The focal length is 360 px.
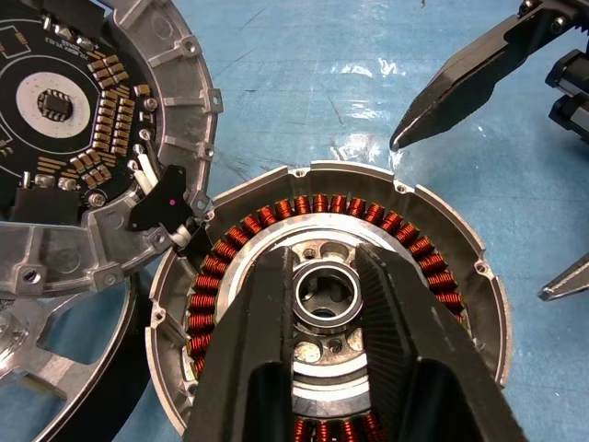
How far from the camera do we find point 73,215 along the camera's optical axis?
94 mm

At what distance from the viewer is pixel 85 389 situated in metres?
0.088

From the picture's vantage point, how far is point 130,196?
103 millimetres

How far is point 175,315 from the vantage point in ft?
0.353

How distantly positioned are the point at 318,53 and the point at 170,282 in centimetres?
17.2

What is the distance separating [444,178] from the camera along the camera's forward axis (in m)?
0.161

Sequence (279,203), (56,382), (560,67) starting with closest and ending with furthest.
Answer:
(56,382)
(279,203)
(560,67)

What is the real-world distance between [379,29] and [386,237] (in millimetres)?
173

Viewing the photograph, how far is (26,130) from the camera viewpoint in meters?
0.088

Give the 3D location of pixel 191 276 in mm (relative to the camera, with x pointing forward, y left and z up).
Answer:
(116, 33, -18)

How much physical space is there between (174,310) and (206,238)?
0.083ft

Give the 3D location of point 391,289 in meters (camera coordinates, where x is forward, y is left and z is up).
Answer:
(0.076, -0.020, -0.014)

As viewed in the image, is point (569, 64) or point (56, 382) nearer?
point (56, 382)

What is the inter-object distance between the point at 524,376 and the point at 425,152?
10.1cm

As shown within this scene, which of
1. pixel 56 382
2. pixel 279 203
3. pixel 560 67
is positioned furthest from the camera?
pixel 560 67

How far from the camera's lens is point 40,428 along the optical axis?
11.9cm

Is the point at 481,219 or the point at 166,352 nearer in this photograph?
the point at 166,352

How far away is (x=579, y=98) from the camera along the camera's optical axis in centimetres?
14.5

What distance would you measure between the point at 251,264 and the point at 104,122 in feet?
0.191

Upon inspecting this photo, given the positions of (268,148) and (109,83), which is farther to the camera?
(268,148)

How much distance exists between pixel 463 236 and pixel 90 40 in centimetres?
11.9

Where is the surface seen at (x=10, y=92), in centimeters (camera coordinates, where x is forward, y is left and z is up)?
(8.5, 6.8, 3.1)

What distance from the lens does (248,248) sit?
0.381ft
